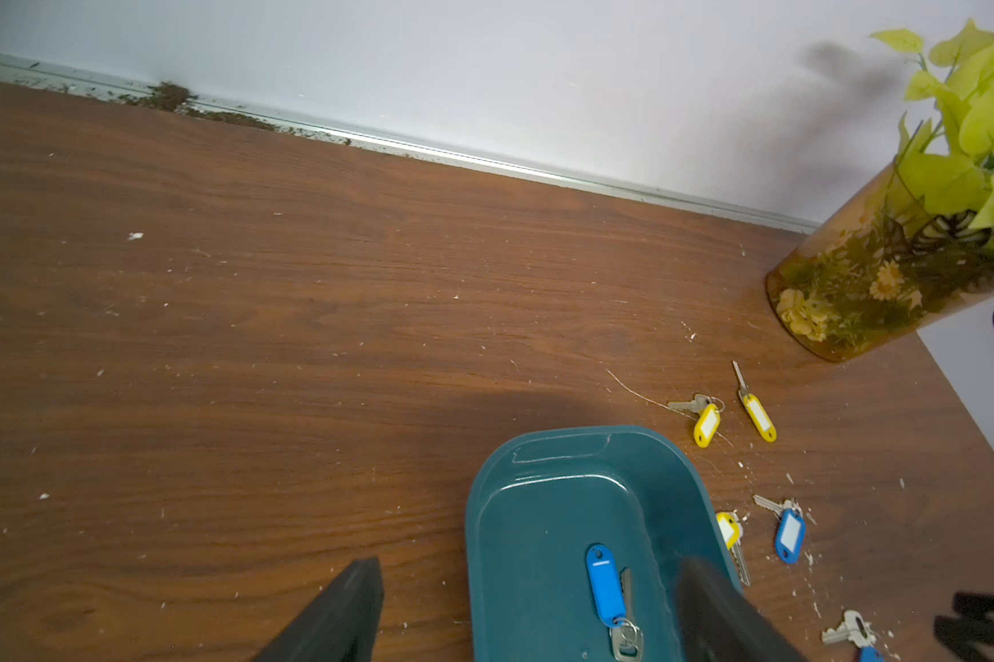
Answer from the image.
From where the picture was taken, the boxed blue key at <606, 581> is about 26.9 centimeters away.
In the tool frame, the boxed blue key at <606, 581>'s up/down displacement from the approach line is 17.4 centimeters down.
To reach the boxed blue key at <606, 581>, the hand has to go right.
